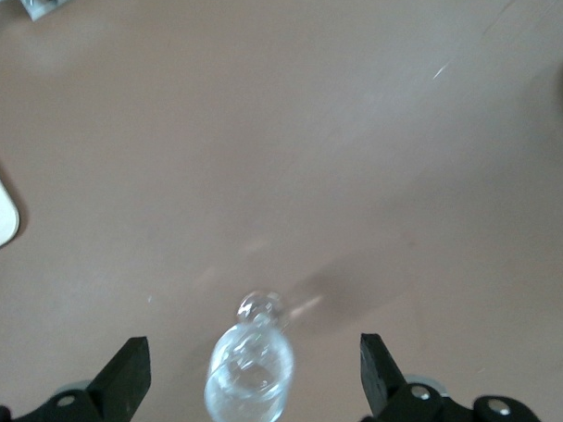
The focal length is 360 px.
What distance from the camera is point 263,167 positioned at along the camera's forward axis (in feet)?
1.552

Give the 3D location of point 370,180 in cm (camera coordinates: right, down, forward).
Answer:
(11.7, -3.9, 46.9)

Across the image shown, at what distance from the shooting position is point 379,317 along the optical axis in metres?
0.475

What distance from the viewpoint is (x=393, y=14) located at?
1.515 ft

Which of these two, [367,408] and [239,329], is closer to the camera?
[239,329]

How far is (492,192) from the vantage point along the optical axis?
1.524 feet

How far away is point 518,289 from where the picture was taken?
0.467 meters

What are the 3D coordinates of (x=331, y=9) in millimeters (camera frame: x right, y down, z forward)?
(66, -262, 464)

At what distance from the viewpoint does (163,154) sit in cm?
47.6

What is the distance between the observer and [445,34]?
46.1cm

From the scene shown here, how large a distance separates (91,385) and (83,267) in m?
0.425

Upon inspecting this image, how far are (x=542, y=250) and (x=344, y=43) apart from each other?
0.373 m

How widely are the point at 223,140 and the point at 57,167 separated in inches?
9.05

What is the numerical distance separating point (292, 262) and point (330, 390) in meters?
0.181

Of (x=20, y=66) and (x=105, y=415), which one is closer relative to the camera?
(x=105, y=415)

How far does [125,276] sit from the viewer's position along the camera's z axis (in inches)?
19.03
